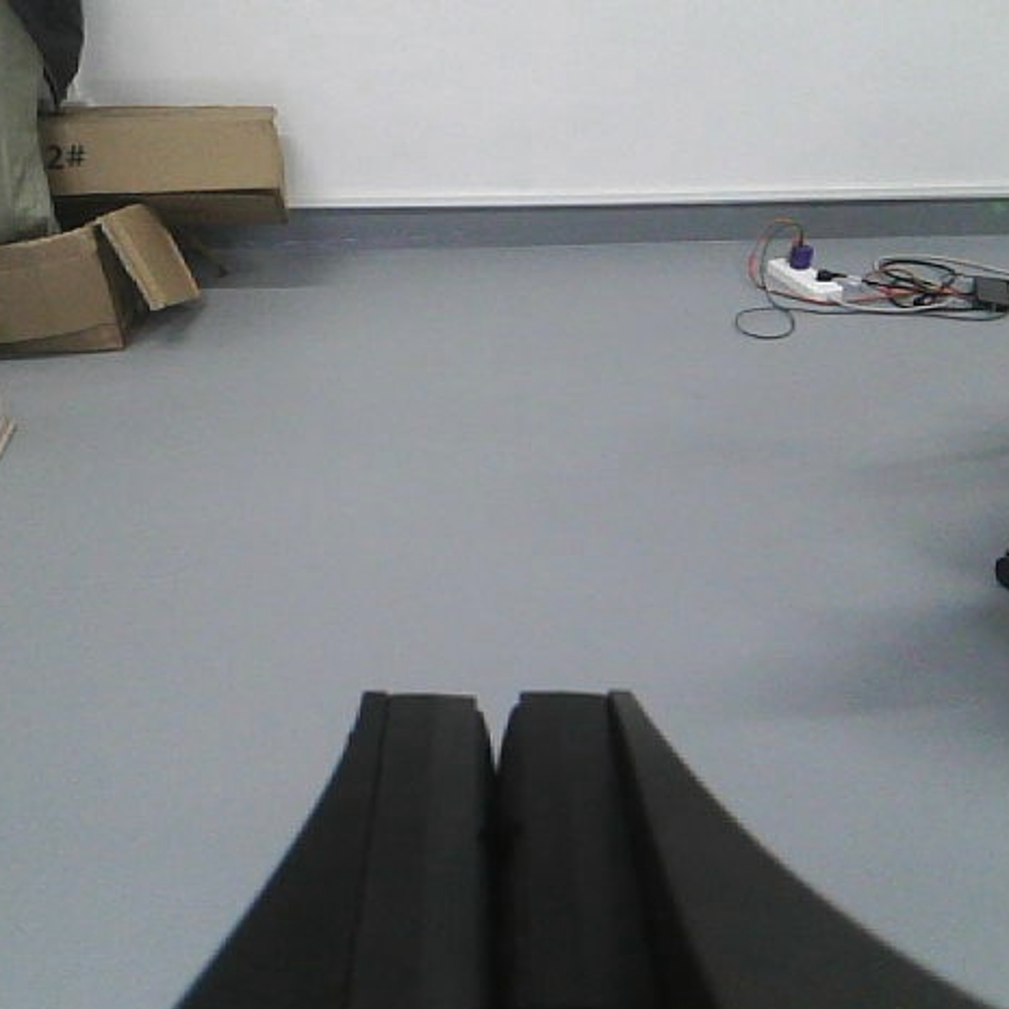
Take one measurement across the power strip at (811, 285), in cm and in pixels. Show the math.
Actual size ≈ 18.9 cm
Edges: (766, 271), (840, 294)
Size in pixels = √((840 - 766)² + (294 - 271)²) = 77 px
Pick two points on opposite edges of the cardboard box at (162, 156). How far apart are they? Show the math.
Actual size ≈ 25.3 cm
Edges: (162, 107), (162, 218)
Size in pixels = 218 - 107 = 111 px
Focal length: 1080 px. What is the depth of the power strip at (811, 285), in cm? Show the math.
Distance = focal length × actual size / size in pixels = 1080 × 18.9 / 77 = 265.1 cm
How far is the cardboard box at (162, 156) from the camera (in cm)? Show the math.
Distance = focal length × actual size / size in pixels = 1080 × 25.3 / 111 = 246.2 cm
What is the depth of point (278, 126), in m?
2.581
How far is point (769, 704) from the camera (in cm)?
141.0
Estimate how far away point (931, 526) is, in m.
1.759
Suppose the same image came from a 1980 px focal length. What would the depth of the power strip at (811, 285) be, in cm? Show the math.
Distance = focal length × actual size / size in pixels = 1980 × 18.9 / 77 = 486.0 cm
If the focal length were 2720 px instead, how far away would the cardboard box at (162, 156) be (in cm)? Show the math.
Distance = focal length × actual size / size in pixels = 2720 × 25.3 / 111 = 620.0 cm
